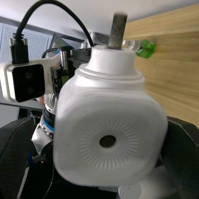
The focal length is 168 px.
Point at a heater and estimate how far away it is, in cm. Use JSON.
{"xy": [108, 134], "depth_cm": 8.1}
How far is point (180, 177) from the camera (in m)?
0.07
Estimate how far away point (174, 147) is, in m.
0.08
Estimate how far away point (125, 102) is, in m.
0.07
